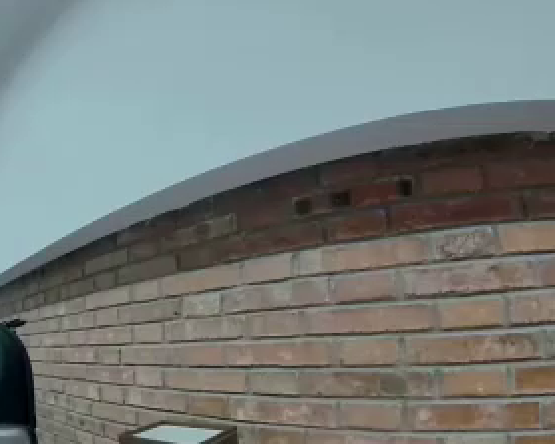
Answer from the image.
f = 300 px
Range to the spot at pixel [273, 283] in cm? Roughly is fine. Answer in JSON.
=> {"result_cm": 61}
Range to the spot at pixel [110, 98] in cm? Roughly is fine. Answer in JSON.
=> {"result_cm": 80}
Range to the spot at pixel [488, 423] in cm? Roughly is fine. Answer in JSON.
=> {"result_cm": 38}
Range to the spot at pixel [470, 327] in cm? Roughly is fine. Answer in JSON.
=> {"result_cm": 45}
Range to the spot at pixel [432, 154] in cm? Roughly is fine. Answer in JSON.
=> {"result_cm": 57}
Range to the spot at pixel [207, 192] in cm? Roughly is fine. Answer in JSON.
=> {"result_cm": 66}
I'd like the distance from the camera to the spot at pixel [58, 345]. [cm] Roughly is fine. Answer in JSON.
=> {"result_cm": 86}
